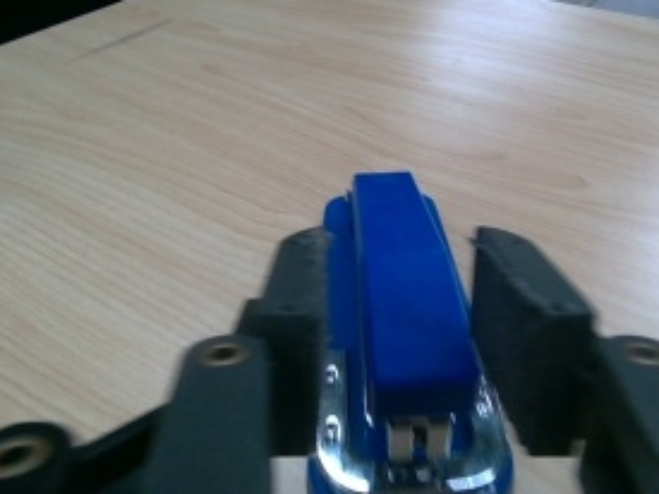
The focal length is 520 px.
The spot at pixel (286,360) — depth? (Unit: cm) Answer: 7.3 centimetres.
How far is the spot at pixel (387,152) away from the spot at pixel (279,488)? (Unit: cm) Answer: 17.7 centimetres.
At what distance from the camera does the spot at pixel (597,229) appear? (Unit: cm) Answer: 22.1 centimetres.
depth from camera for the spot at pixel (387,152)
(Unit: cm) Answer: 27.3 centimetres.
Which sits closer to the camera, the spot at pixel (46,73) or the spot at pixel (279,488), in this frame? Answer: The spot at pixel (279,488).
